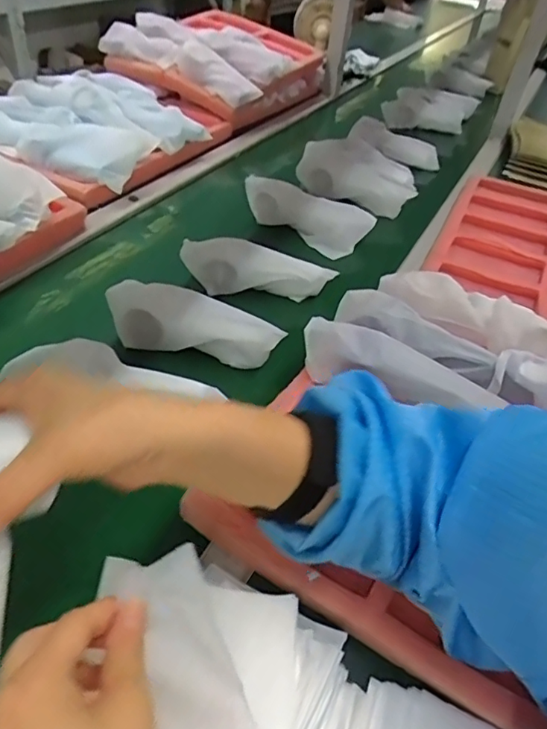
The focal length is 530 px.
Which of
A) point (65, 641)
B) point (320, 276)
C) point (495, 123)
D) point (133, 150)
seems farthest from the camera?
point (495, 123)

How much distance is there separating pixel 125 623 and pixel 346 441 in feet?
0.53

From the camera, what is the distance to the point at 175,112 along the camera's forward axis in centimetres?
91.4

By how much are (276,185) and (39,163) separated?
0.36 meters

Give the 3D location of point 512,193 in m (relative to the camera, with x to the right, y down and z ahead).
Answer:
(0.440, -0.315, 0.982)

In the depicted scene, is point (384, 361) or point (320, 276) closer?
point (384, 361)

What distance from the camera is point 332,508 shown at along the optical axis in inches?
12.94

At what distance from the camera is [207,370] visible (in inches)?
23.61

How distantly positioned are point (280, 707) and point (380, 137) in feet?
3.25

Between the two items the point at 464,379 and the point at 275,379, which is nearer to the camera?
the point at 464,379

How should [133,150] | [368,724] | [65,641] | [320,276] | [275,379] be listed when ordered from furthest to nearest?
[133,150], [320,276], [275,379], [368,724], [65,641]

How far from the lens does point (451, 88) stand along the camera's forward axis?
53.77 inches

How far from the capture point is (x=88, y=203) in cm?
80.4

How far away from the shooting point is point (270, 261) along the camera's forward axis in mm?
662

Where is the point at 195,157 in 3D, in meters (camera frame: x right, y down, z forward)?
(-0.147, -0.390, 1.004)

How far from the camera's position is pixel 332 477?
0.32 m

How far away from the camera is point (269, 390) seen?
2.003 ft

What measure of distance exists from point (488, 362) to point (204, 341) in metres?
0.29

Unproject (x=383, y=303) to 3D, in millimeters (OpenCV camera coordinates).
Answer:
(121, -68, 586)

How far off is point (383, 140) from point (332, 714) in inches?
38.50

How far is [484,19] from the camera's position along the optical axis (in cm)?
233.1

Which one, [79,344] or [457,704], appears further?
[79,344]

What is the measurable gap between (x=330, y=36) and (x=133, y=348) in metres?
1.02
